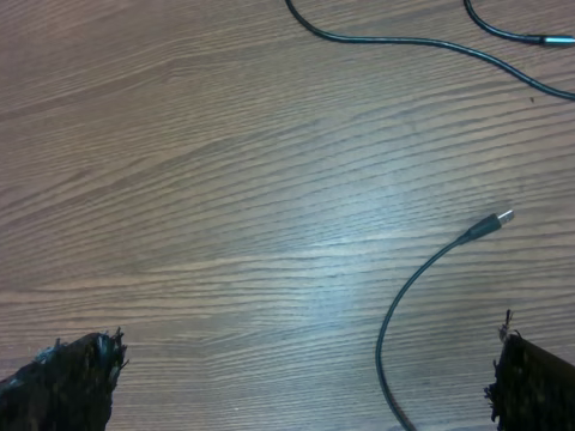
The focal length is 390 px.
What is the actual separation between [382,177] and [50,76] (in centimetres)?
40.6

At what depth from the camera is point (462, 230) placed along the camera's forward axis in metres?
0.33

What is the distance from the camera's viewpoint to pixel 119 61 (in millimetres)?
447

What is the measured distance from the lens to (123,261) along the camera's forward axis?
0.42 metres

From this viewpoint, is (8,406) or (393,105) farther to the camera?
(393,105)

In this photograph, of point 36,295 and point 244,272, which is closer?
point 244,272

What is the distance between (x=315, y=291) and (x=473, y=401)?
0.528 ft

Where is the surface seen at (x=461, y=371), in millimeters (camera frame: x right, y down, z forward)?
(147, 132, 318)

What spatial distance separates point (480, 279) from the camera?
1.053ft

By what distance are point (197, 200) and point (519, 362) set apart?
1.154 ft

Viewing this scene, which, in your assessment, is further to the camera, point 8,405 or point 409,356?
point 409,356

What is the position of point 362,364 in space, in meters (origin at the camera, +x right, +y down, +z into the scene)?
(0.067, 0.132, 0.341)

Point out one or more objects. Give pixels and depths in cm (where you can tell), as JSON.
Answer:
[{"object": "small plug", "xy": [501, 218], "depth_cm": 31.9}, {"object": "long cord", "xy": [412, 41]}]

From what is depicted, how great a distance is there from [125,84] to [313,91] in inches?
8.49

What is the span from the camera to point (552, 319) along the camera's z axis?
0.993ft

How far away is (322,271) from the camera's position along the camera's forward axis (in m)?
0.36

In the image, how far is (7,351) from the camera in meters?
0.45

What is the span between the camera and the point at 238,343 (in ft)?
1.23
